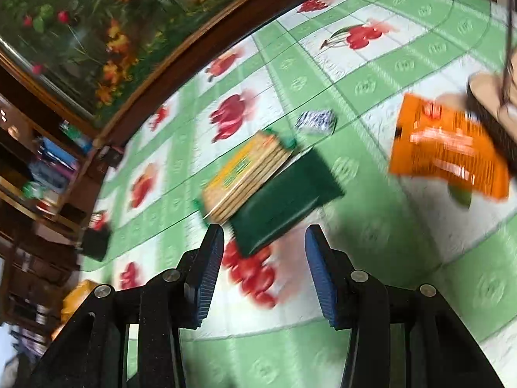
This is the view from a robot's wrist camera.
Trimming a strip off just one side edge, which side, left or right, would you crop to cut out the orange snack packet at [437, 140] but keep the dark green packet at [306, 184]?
right
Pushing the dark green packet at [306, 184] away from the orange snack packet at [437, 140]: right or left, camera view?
left
